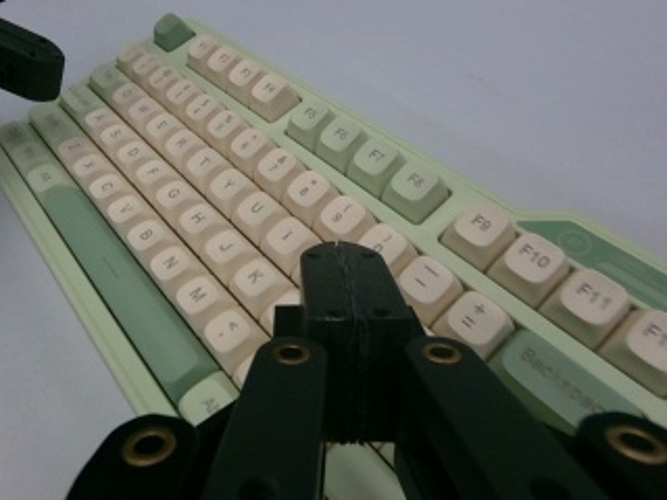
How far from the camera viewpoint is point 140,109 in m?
0.22

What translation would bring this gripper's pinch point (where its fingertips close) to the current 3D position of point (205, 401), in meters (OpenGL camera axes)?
(-0.038, -0.037, -0.021)

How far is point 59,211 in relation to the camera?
0.19 meters

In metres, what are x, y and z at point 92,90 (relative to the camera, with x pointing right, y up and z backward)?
(-0.134, 0.089, -0.240)

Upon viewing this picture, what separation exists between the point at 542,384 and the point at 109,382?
14.9 cm

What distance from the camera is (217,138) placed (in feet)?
0.64

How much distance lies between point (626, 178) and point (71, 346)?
24.6 cm

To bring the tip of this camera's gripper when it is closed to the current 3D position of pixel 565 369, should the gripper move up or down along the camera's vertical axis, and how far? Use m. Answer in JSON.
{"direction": "down", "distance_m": 0.023}

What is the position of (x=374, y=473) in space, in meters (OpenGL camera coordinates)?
(0.010, -0.058, -0.119)

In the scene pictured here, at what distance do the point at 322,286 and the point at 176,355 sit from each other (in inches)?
3.12

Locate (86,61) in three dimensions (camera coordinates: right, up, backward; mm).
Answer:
(-175, 134, -305)

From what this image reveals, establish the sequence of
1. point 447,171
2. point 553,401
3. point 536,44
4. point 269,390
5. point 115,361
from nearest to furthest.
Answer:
point 269,390 → point 553,401 → point 115,361 → point 447,171 → point 536,44

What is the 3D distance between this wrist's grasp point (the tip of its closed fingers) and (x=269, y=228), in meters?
0.06

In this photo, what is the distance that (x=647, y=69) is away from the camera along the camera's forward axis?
0.804ft

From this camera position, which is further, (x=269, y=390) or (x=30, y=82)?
(x=30, y=82)

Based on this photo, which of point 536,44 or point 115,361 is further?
point 536,44

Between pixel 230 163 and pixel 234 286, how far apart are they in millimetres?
63

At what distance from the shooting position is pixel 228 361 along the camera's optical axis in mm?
140

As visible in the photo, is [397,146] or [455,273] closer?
[455,273]

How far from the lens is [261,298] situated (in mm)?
150

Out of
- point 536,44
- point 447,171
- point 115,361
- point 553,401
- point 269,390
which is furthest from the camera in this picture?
point 536,44

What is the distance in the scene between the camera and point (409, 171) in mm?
165

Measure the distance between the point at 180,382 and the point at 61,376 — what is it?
6.9cm

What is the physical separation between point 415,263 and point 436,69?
158mm

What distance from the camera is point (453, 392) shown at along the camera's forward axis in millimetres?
60

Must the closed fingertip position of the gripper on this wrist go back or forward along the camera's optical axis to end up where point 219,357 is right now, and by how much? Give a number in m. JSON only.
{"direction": "forward", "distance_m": 0.028}

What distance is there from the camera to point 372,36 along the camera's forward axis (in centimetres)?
28.7
